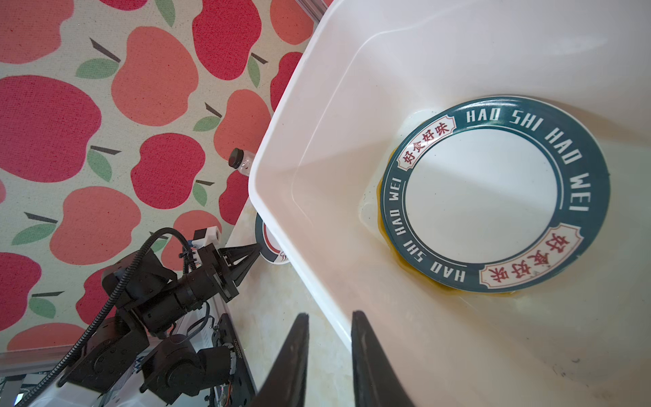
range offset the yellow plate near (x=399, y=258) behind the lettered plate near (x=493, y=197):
0.045 m
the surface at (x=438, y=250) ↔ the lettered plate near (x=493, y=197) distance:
0.070 m
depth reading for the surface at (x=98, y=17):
0.410 m
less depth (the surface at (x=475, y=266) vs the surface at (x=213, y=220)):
the surface at (x=475, y=266)
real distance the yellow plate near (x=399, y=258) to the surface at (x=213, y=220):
0.570 m
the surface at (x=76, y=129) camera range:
0.439 m
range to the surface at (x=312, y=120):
0.269 m
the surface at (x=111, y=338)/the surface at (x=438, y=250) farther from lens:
the surface at (x=111, y=338)
